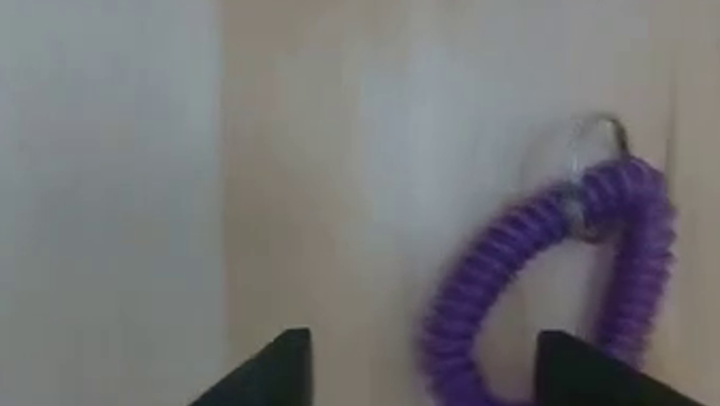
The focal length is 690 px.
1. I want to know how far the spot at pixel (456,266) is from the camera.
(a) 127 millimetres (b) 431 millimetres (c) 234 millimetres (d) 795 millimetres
(a)
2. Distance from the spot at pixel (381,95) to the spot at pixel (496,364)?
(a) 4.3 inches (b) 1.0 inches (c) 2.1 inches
(c)
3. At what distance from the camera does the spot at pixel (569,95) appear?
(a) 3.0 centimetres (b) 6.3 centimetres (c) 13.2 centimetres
(c)
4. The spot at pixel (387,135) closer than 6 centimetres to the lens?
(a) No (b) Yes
(a)
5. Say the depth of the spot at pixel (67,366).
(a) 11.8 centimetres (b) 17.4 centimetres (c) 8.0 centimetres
(a)
